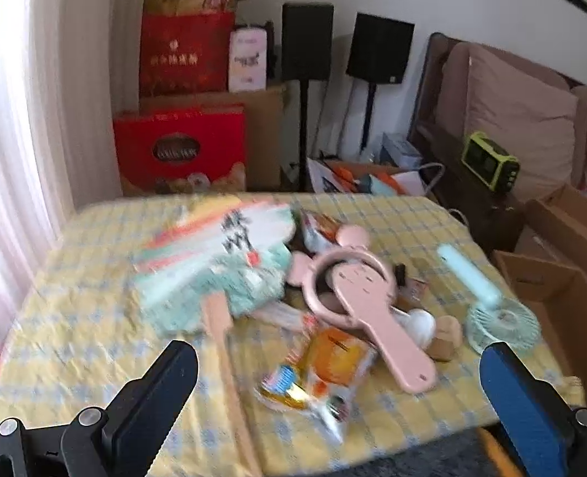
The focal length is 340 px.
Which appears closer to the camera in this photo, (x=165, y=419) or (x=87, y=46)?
(x=165, y=419)

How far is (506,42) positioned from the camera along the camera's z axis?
3.344ft

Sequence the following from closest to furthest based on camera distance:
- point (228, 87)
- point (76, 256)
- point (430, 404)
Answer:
point (430, 404)
point (76, 256)
point (228, 87)

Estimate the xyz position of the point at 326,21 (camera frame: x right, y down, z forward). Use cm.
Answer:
(7.0, -58.3, 77.8)

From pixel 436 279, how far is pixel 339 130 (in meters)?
0.960

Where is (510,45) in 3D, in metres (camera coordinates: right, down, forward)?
(0.856, -0.811, 1.023)

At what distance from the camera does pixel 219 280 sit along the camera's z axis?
1.080 feet

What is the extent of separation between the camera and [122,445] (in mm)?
62

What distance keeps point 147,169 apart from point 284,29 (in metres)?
0.499

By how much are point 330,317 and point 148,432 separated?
228mm

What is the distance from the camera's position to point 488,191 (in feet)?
2.148

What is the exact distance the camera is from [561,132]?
0.912 metres

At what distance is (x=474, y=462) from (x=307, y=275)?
8.67 inches

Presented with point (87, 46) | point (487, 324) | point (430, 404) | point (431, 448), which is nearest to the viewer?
point (431, 448)

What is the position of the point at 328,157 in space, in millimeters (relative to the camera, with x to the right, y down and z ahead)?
(125, -298, 1224)

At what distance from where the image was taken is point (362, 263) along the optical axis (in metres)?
0.318

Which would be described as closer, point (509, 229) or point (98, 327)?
point (98, 327)

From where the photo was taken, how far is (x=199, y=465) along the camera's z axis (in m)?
0.201

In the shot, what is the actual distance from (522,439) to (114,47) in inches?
34.06

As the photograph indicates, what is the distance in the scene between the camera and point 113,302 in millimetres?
331

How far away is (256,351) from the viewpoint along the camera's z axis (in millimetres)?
292

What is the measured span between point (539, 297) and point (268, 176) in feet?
2.472
